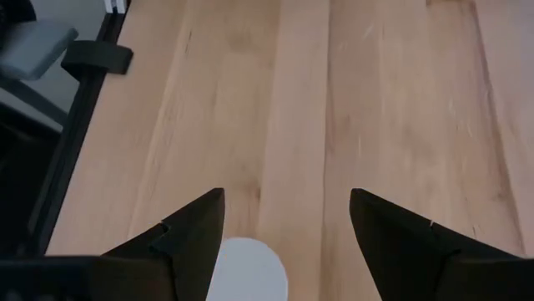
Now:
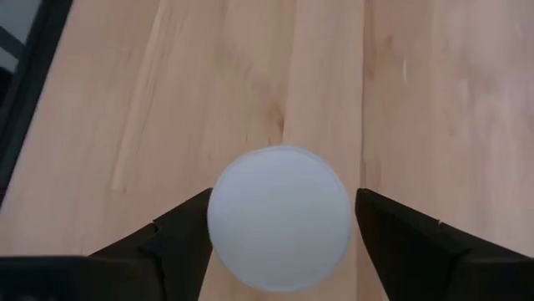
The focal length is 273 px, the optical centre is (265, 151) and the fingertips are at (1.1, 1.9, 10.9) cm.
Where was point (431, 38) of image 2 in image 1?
[381, 115]
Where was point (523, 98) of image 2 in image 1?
[456, 166]
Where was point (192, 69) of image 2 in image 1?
[189, 151]
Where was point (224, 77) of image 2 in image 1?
[214, 157]
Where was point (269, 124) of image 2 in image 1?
[248, 196]
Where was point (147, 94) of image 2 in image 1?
[154, 171]
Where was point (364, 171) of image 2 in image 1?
[324, 234]
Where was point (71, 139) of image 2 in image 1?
[97, 203]
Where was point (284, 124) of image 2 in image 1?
[260, 196]
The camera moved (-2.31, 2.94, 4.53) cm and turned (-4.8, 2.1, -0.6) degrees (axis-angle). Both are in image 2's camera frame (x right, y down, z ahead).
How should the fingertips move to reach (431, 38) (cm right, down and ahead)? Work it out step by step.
Same point in image 1: (381, 115)
Lens distortion: small
Without the rotation = (381, 115) rotated by (4.8, -2.1, 0.6) degrees = (371, 93)
Disparity in x = 371 - 431 = -60 px
Pixels from centre = 371 - 265 = 106 px
Depth = (focal length × move right - pixels from centre × move ahead) / disparity = (273 × (-2.31) - 106 × 4.53) / (-60) = (-630.63 - 480.18) / (-60) = -1110.81 / (-60) = 18.5 cm
Right of the camera ≈ 11.5 cm
Down from the camera ≈ -7.8 cm
Offset = (right, down, depth) - fingertips = (11.5, -7.8, 18.5) - (1.1, 1.9, 10.9) = (10.4, -9.7, 7.6) cm
Between the fingers? no
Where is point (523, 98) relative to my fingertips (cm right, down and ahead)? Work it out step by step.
Same point in image 1: (456, 166)
Lens distortion: small
Without the rotation = (456, 166) rotated by (4.8, -2.1, 0.6) degrees = (441, 145)
Disparity in x = 441 - 523 = -82 px
Pixels from centre = 441 - 265 = 176 px
Depth = (focal length × move right - pixels from centre × move ahead) / disparity = (273 × (-2.31) - 176 × 4.53) / (-82) = (-630.63 - 797.28) / (-82) = -1427.91 / (-82) = 17.4 cm
Right of the camera ≈ 16.7 cm
Down from the camera ≈ -3.5 cm
Offset = (right, down, depth) - fingertips = (16.7, -3.5, 17.4) - (1.1, 1.9, 10.9) = (15.6, -5.4, 6.5) cm
Between the fingers? no
